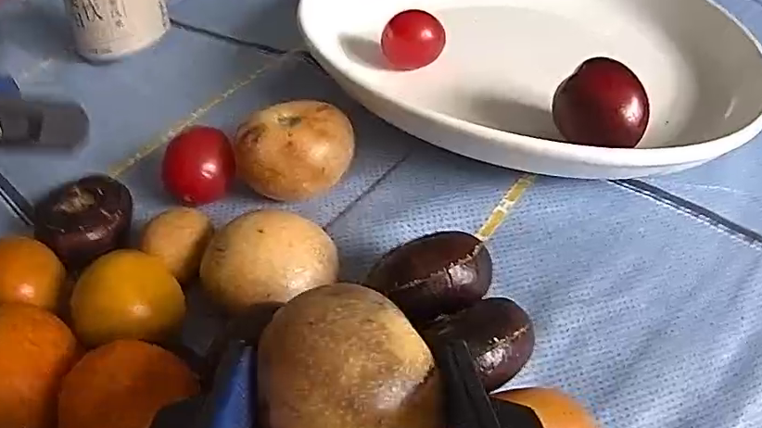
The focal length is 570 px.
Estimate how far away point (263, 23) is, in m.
0.35
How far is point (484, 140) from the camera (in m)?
0.19
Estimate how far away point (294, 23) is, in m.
0.35
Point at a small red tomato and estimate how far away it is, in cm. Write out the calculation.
Pixel: (410, 38)
Opposite edges: (381, 39), (445, 39)
Span in pixels = 445 - 381 = 64 px
Physical span ~ 3.1 cm
Distance = focal length * physical span / span in pixels = 570 * 3.1 / 64 = 27.6 cm
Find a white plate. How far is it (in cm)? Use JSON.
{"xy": [523, 8], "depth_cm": 34.1}
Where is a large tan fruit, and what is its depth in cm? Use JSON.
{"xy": [348, 381], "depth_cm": 10.7}
